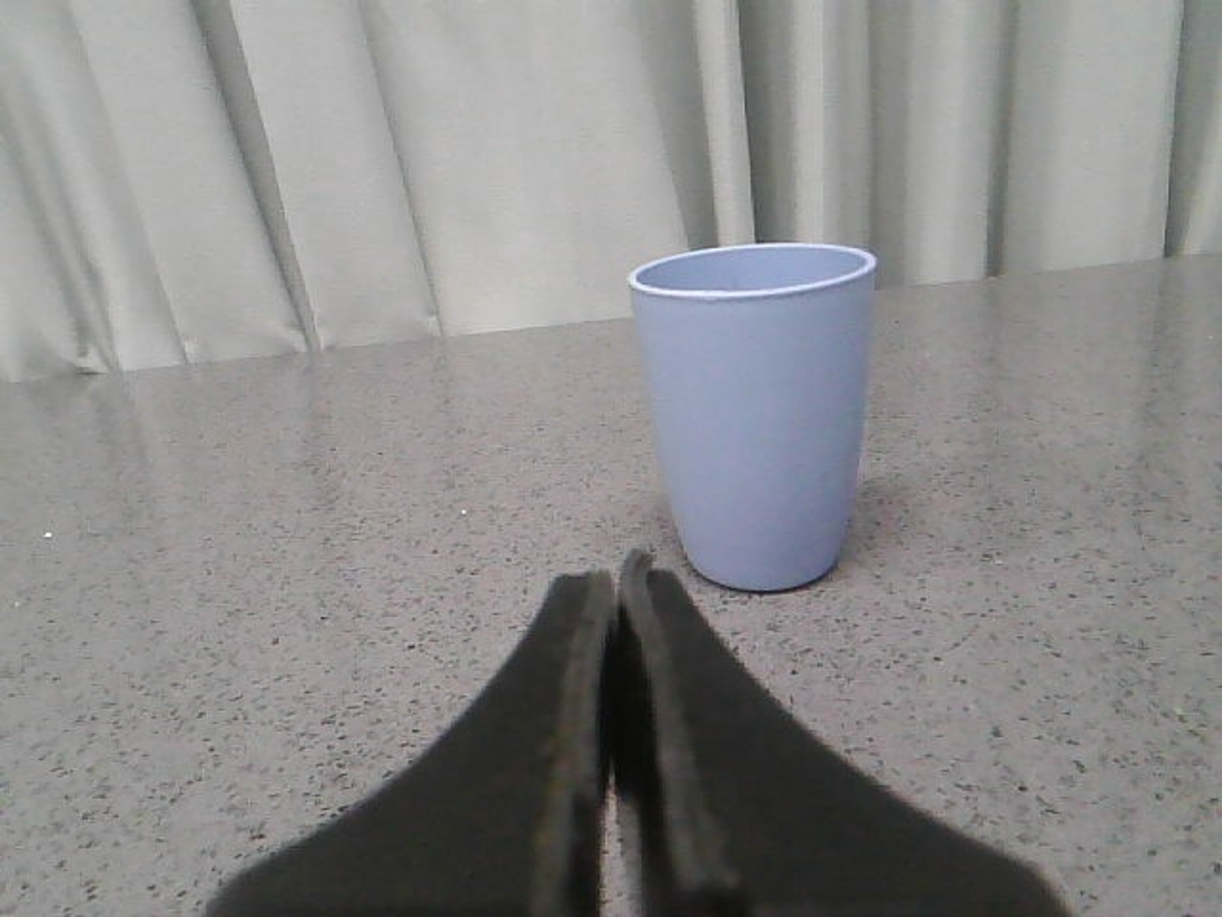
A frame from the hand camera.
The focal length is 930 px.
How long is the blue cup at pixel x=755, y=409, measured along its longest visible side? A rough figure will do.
5 inches
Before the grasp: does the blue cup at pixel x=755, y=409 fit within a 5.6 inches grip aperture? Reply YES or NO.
YES
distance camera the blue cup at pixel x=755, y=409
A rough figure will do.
11 inches
